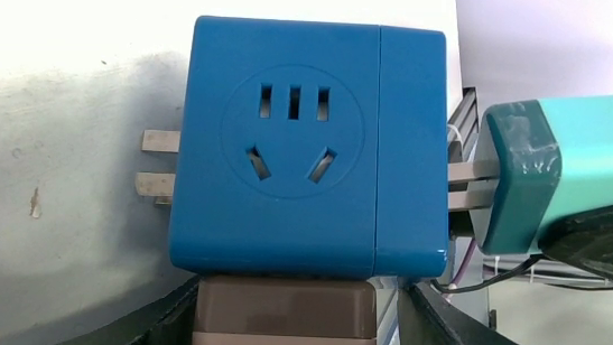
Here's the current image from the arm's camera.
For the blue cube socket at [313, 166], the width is 5.6 cm.
